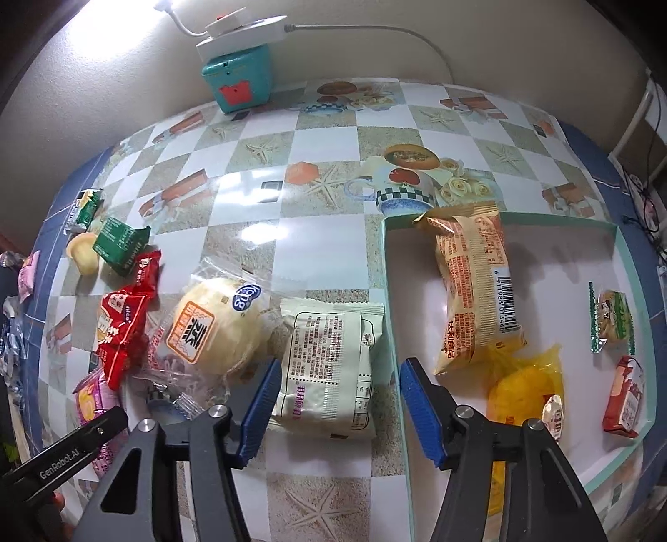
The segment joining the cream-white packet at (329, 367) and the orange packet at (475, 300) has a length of 9 cm.
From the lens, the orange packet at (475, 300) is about 12 cm away.
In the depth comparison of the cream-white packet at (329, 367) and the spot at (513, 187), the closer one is the cream-white packet at (329, 367).
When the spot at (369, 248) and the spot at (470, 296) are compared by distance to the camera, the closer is the spot at (470, 296).
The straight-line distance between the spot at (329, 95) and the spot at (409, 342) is 31 cm.
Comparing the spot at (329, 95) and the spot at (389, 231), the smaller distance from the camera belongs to the spot at (389, 231).
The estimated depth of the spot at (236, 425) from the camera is 7 cm.
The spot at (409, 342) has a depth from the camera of 15 cm.
